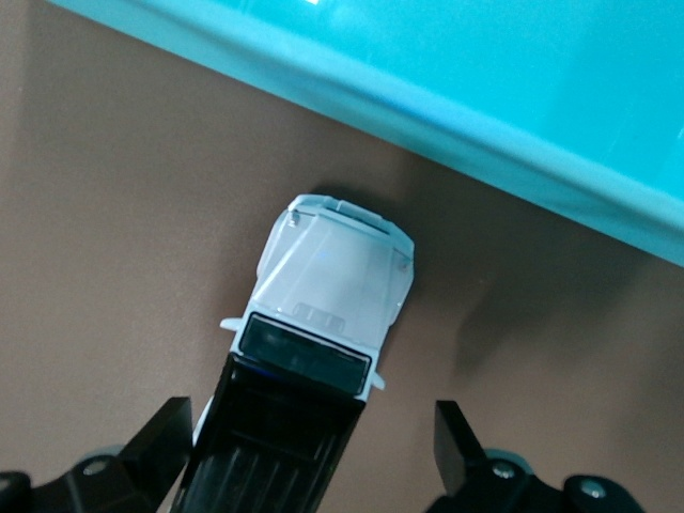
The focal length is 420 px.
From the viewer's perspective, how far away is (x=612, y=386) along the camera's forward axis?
0.175 meters

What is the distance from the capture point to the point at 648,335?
17.1 centimetres

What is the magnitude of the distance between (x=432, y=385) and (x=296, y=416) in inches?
2.89

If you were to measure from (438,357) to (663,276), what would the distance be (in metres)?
0.098

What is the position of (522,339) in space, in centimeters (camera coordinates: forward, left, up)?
(17.1, -7.4, -3.4)

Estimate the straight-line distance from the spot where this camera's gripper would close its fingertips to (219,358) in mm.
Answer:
45

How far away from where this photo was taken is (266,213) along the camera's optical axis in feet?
0.528

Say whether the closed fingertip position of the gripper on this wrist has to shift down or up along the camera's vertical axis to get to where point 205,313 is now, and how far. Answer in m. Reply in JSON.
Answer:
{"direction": "up", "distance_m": 0.037}

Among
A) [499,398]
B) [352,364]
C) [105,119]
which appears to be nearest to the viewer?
[352,364]

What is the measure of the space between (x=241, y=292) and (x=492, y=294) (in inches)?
4.00

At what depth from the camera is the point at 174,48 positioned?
14.7 centimetres

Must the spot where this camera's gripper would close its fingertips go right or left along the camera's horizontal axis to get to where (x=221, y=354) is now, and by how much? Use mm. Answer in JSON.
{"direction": "left", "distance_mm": 40}

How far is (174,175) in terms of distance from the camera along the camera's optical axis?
15.8cm

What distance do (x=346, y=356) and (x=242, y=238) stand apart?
0.066 meters

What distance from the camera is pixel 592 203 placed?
13.9cm

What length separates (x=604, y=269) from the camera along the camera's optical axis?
0.167 meters

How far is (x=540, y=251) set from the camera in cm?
16.5

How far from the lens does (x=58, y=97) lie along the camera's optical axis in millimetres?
153

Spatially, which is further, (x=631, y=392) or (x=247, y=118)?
(x=631, y=392)

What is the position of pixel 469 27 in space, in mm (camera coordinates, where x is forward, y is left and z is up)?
(152, -46, 86)

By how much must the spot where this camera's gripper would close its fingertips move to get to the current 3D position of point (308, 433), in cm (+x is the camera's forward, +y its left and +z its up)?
(-4.2, 0.0, 0.8)

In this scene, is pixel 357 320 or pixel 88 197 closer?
pixel 357 320

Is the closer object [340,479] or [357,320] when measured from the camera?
[357,320]

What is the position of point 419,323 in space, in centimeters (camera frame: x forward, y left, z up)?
(16.9, -3.1, -2.7)

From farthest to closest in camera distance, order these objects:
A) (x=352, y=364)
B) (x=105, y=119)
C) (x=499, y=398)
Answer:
(x=499, y=398)
(x=105, y=119)
(x=352, y=364)

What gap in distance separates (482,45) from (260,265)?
0.117 m

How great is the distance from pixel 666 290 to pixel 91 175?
0.769 ft
